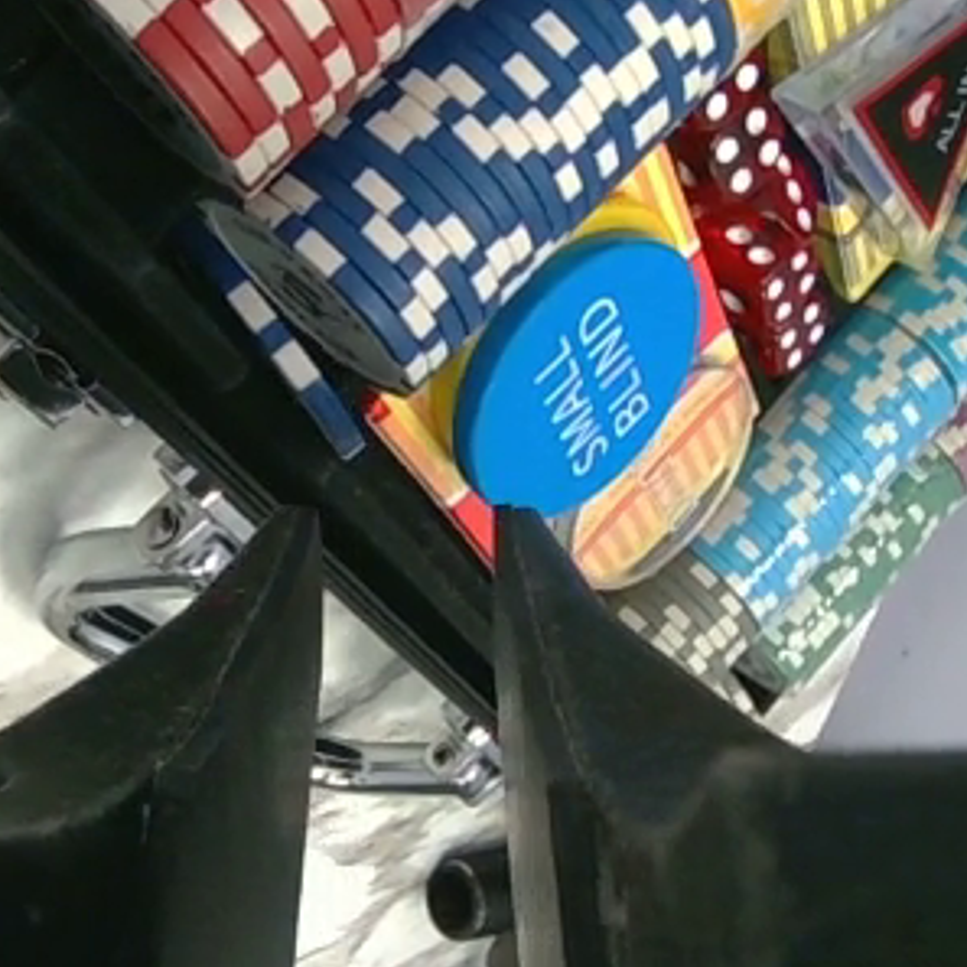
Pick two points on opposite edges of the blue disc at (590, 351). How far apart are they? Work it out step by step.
Physical span ≈ 4.7 cm
Edge pixels: (492, 499), (662, 245)
Span in the image = sqrt((662 - 492)^2 + (499 - 245)^2) = 306 px
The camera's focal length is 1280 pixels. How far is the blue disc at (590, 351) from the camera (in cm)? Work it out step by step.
Depth = focal length * physical span / span in the image = 1280 * 4.7 / 306 = 19.7 cm
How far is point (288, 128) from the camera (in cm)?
13.2
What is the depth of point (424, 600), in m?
0.201
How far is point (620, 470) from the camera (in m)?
0.221
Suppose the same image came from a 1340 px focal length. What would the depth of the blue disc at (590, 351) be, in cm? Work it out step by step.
Depth = focal length * physical span / span in the image = 1340 * 4.7 / 306 = 20.6 cm
